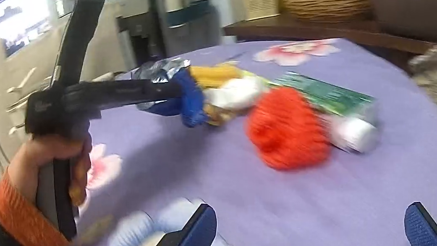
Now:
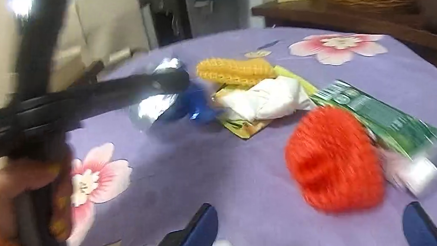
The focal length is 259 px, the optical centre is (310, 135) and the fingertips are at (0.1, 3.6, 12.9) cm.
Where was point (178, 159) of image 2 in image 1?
[162, 146]
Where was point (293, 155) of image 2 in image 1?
[250, 125]
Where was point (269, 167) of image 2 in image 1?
[236, 144]
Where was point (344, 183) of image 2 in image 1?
[292, 144]
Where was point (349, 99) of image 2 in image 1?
[297, 83]
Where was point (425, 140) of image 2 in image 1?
[357, 103]
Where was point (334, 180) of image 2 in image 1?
[284, 142]
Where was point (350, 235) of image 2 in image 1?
[301, 186]
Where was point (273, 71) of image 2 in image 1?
[240, 73]
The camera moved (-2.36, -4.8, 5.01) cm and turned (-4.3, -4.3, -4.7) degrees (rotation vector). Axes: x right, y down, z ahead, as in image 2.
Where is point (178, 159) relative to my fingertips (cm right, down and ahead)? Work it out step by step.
In image 1: (162, 146)
Lens distortion: large, but it has little effect on this depth
Corrected for the turn = (162, 146) rotated by (4.3, 4.3, 4.7) degrees = (187, 116)
Parallax in y = 116 − 159 = -43 px
Pixels from centre = 116 − 135 = -19 px
Depth = (focal length × move down − pixels from centre × move ahead) / parallax = (259 × (-4.8) − (-19) × 5.01) / (-43) = (-1243.2 − (-95.19)) / (-43) = -1148.01 / (-43) = 26.7 cm
Right of the camera ≈ -15.0 cm
Down from the camera ≈ 2.7 cm
From the fingertips = (right, down, depth) − fingertips = (-15.0, 2.7, 26.7) − (0.1, 3.6, 12.9) = (-15.1, -0.9, 13.8) cm
Between the fingers? no
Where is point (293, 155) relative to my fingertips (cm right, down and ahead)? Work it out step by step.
In image 1: (250, 125)
Lens distortion: small
Corrected for the turn = (250, 125) rotated by (4.3, 4.3, 4.7) degrees = (272, 102)
Parallax in y = 102 − 155 = -53 px
Pixels from centre = 102 − 135 = -33 px
Depth = (focal length × move down − pixels from centre × move ahead) / parallax = (259 × (-4.8) − (-33) × 5.01) / (-53) = (-1243.2 − (-165.33)) / (-53) = -1077.87 / (-53) = 20.3 cm
Right of the camera = (x − centre x) × depth / focal length = (293 − 310) × 20.3 / 259 = -1.3 cm
Down from the camera = (y − centre y) × depth / focal length = (155 − 135) × 20.3 / 259 = 1.6 cm
From the fingertips = (right, down, depth) − fingertips = (-1.3, 1.6, 20.3) − (0.1, 3.6, 12.9) = (-1.4, -2.0, 7.4) cm
Between the fingers? no
